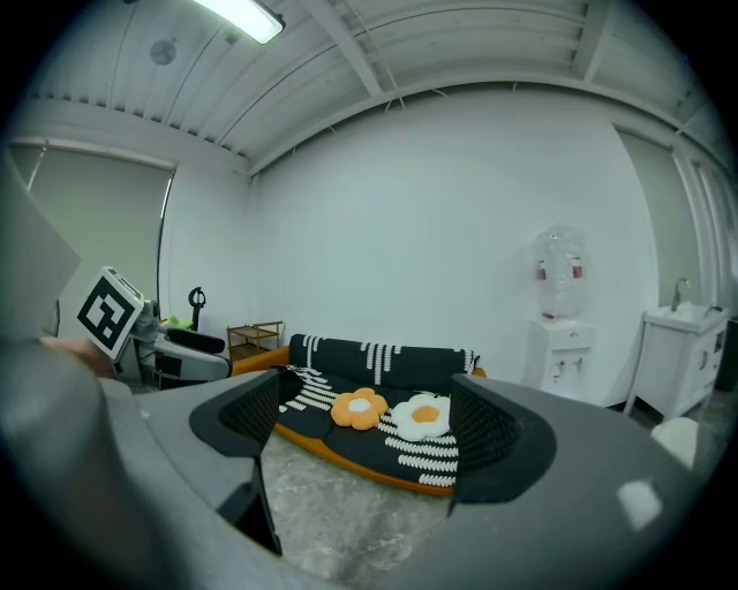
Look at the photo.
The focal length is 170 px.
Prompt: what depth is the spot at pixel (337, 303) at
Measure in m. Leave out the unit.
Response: 1.41

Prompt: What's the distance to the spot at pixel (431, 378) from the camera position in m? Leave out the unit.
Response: 0.99

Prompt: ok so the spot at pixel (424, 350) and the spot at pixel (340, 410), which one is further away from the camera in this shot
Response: spot at pixel (424, 350)

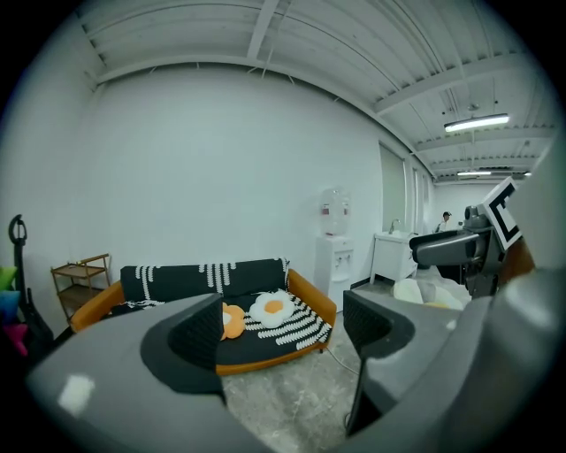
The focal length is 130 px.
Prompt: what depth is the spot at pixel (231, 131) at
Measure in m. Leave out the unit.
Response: 0.99

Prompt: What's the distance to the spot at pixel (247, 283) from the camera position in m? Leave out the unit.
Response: 1.05

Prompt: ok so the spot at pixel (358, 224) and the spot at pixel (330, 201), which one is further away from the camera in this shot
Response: spot at pixel (358, 224)

